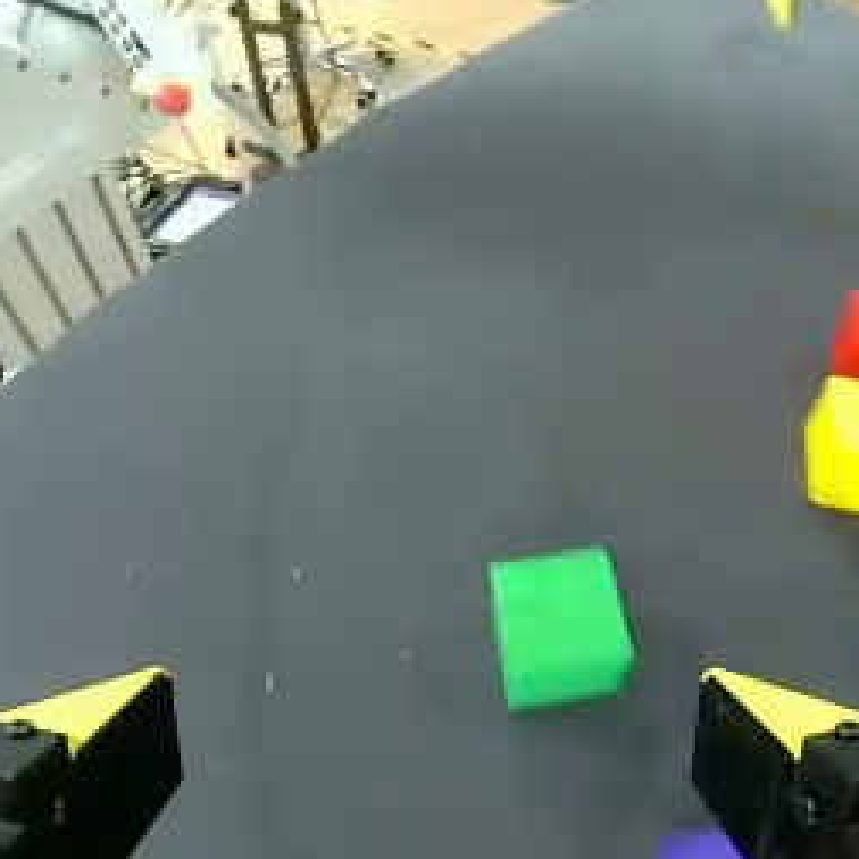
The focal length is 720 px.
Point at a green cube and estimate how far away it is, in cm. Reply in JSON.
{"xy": [557, 605], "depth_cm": 17.1}
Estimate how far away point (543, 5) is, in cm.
239.4
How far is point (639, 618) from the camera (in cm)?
19.8
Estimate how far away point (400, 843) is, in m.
0.162
